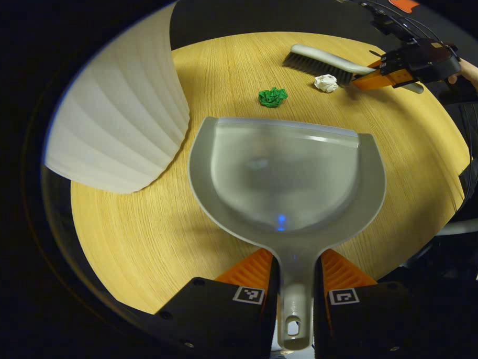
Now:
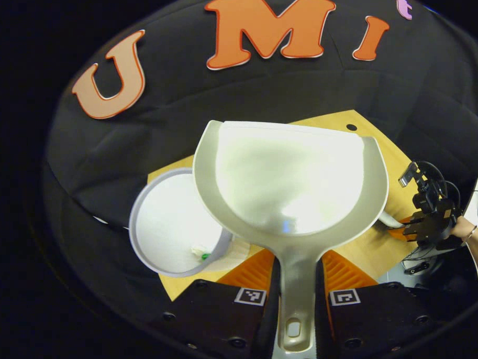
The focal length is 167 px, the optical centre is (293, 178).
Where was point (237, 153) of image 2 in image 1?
moved
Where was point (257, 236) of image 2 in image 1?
moved
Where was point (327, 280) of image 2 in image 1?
on the gripper
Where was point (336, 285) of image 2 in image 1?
on the gripper
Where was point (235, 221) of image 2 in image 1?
moved
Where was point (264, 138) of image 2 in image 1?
moved
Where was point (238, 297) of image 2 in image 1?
on the gripper
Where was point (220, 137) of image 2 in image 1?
moved
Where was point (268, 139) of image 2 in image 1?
moved
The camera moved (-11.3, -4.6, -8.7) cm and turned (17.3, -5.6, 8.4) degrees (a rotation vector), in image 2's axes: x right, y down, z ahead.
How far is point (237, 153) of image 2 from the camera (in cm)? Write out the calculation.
In image 1: it moved, so can't triangulate
Depth by eye: about 15.3 cm
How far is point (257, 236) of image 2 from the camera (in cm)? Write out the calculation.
In image 1: it moved, so can't triangulate
Depth by eye: about 12.4 cm
